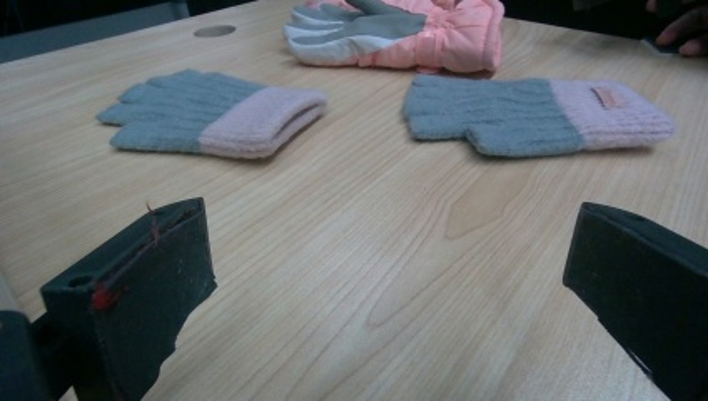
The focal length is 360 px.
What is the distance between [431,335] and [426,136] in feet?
0.445

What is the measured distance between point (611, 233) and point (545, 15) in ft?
1.663

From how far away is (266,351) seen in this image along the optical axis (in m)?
0.131

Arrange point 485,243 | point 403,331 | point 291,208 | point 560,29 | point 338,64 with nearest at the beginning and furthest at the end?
1. point 403,331
2. point 485,243
3. point 291,208
4. point 338,64
5. point 560,29

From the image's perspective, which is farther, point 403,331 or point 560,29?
point 560,29

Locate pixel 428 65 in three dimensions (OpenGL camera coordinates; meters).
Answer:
(0.064, 0.116, -0.312)

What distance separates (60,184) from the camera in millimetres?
211

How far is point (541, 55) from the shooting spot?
34.4 centimetres

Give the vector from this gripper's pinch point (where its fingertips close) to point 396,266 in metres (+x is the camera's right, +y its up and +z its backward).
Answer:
(0.009, -0.021, -0.045)

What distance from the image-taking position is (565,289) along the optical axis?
0.147 metres

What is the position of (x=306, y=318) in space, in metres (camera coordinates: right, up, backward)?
(-0.019, -0.046, -0.141)

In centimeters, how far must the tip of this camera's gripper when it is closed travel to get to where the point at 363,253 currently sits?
5.5

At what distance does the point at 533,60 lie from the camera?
334 mm

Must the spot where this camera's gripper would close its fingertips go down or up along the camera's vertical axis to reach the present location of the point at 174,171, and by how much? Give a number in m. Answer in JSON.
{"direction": "up", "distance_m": 0.025}

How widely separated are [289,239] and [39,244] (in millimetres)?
122

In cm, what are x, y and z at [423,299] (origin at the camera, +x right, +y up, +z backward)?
(2.8, -4.0, -14.6)

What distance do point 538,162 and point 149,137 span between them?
244 mm

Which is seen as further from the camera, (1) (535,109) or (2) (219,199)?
(1) (535,109)

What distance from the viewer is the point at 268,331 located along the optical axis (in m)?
0.137

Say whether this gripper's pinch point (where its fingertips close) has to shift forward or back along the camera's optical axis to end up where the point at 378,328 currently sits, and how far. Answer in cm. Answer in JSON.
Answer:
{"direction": "forward", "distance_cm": 2.3}

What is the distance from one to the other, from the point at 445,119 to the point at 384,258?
12.1cm

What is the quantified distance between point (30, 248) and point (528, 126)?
0.281 metres

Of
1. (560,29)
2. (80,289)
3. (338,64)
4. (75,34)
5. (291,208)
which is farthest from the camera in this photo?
(75,34)

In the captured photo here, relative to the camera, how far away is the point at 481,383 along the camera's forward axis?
0.121m

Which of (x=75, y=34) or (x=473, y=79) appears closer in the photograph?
(x=473, y=79)

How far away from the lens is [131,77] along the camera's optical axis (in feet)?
1.093

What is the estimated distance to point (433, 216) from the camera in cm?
18.2
